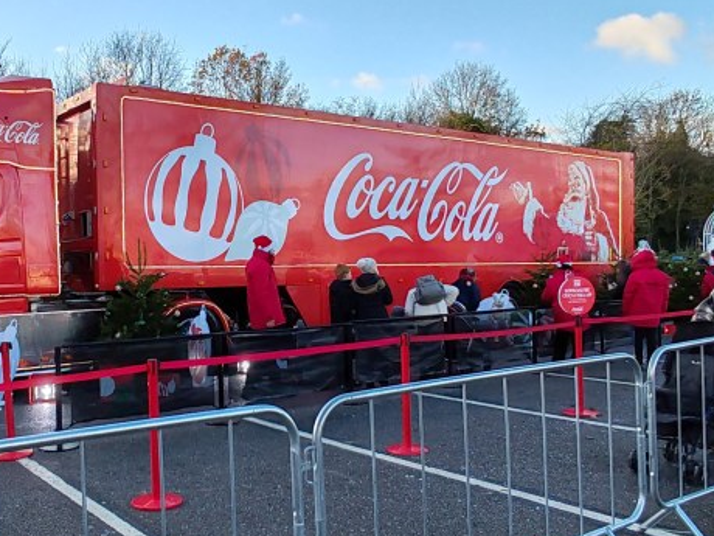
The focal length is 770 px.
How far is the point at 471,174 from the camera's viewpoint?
1349cm

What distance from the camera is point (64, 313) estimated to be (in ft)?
28.6

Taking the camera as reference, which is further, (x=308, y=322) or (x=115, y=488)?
(x=308, y=322)

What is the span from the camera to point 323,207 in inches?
439

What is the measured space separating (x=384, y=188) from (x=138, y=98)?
4.27 metres

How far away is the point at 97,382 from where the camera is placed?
24.4ft

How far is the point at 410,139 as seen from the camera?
12468mm

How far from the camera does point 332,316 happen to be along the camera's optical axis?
10712 millimetres

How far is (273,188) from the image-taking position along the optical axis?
1057cm

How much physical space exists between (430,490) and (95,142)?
5.73 metres

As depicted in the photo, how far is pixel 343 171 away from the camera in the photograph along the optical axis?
37.5 feet

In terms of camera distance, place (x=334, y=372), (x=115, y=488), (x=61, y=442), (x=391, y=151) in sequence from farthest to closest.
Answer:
(x=391, y=151)
(x=334, y=372)
(x=115, y=488)
(x=61, y=442)

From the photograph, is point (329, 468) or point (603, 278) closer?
point (329, 468)

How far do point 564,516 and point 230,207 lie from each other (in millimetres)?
6278

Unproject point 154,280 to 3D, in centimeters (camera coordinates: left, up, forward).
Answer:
(243, -15, 897)

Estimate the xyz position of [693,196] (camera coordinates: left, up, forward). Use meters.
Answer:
(-17.62, 3.76, 44.38)

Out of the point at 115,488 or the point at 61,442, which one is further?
the point at 115,488

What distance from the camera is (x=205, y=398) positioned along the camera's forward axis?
27.6 feet

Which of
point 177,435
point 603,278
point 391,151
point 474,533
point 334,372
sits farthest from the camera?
point 603,278

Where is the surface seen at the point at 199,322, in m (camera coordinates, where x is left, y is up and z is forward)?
(1.98, -0.68, 9.45)

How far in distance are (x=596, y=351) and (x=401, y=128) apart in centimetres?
510

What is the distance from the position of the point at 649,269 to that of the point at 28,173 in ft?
25.2

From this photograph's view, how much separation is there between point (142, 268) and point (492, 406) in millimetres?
4381
